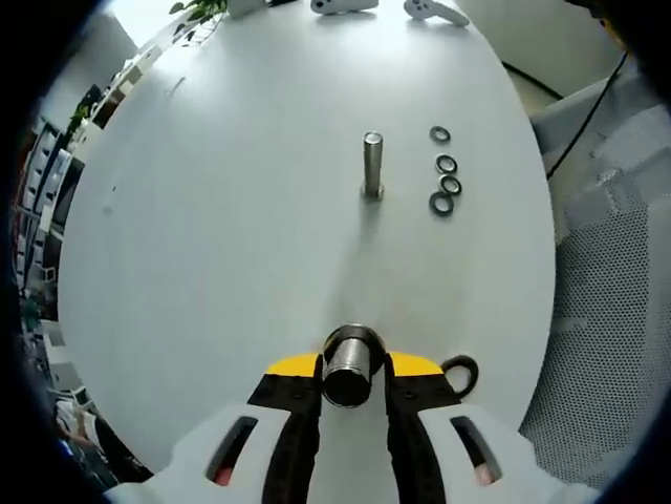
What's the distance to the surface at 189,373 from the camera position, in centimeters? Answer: I'd say 13.9 cm.
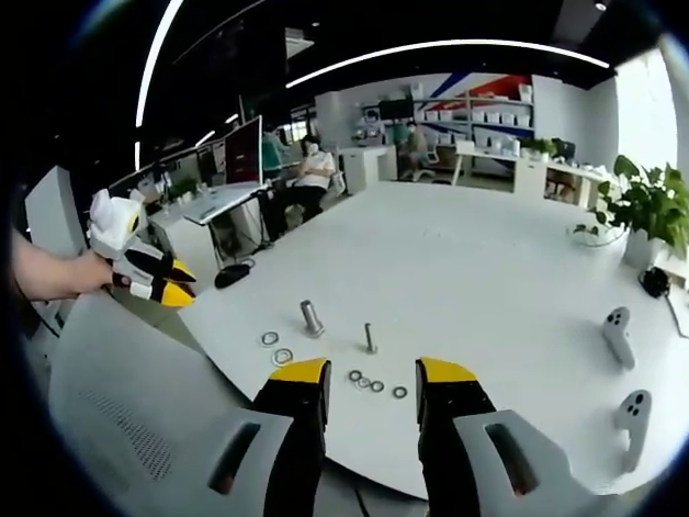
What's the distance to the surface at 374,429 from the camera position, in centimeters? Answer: I'd say 22.2 cm.
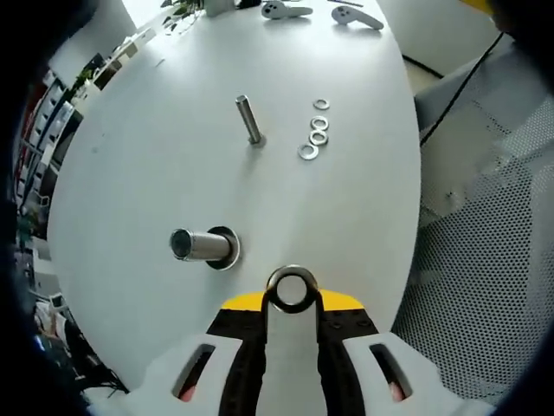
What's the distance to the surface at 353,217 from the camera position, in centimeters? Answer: I'd say 15.2 cm.
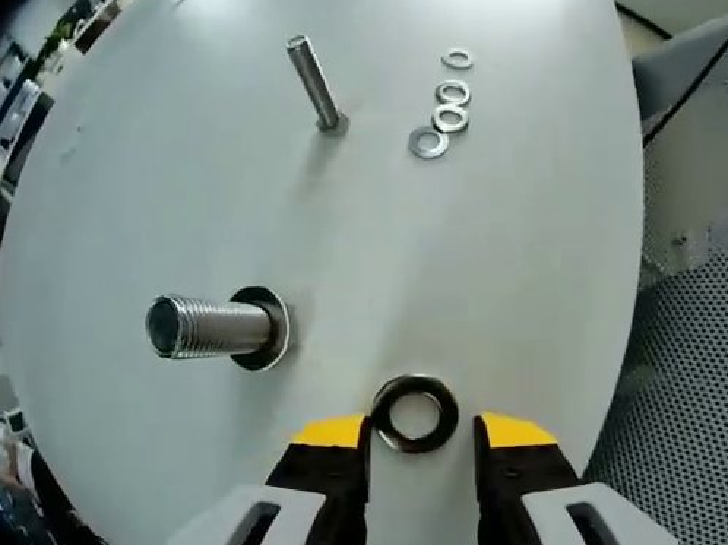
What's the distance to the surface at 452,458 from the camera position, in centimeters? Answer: I'd say 11.4 cm.
